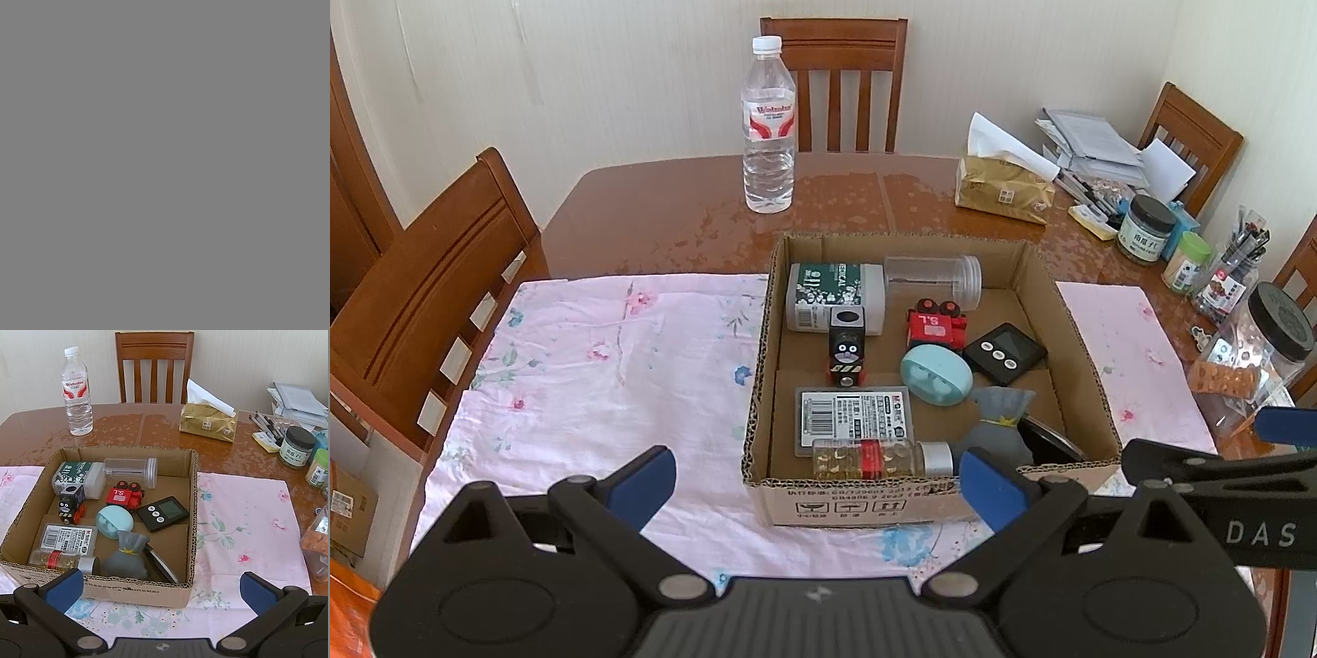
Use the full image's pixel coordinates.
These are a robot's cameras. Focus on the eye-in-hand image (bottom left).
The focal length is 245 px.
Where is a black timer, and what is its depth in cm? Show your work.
Pixel: (163, 513)
Edges: (142, 521), (182, 505)
Size in the image = √((182 − 142)² + (521 − 505)²) = 43 px
Physical size ≈ 6.9 cm
Depth = focal length × physical size / size in the image = 245 × 6.9 / 43 = 39.3 cm
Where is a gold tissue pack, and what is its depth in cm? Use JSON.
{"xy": [208, 422], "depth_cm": 51.6}
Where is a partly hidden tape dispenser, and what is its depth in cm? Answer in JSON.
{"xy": [159, 563], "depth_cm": 29.2}
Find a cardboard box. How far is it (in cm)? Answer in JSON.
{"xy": [194, 520], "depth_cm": 30.1}
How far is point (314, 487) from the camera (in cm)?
45.6
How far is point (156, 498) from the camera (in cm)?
41.1
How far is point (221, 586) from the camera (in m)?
0.32
